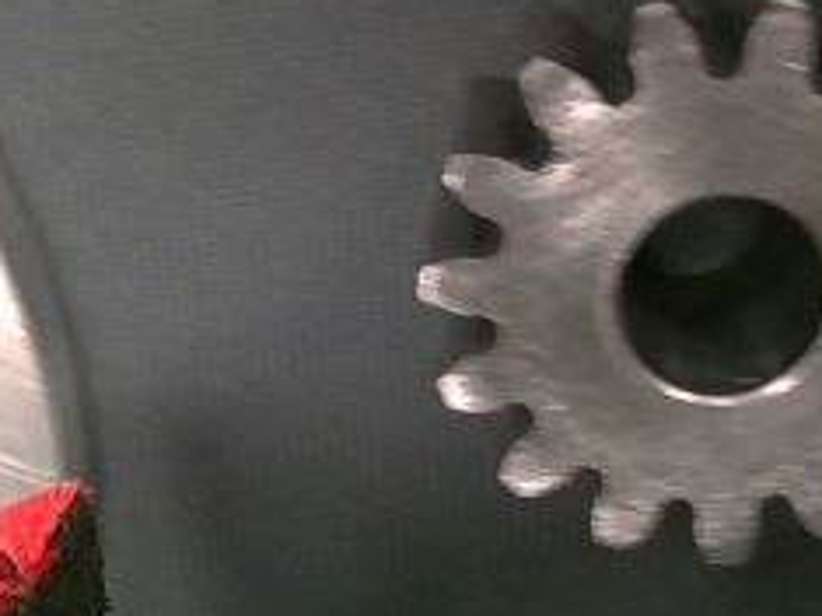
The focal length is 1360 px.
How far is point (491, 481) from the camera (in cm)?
12.7
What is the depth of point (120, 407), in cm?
12.6
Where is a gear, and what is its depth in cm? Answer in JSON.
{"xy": [806, 162], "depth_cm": 9.3}
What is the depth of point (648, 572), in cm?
12.9
